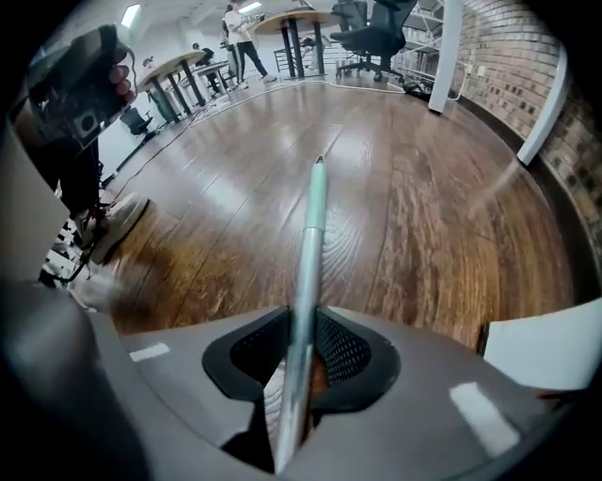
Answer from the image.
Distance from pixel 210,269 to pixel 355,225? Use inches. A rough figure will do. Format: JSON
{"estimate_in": 6}
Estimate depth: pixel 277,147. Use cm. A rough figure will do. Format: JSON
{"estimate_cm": 22}
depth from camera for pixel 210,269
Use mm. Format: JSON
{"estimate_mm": 135}
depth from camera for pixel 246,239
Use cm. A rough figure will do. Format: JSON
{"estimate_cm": 15}
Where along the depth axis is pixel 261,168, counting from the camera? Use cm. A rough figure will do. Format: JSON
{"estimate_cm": 20}
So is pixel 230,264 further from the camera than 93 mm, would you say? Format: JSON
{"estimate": true}
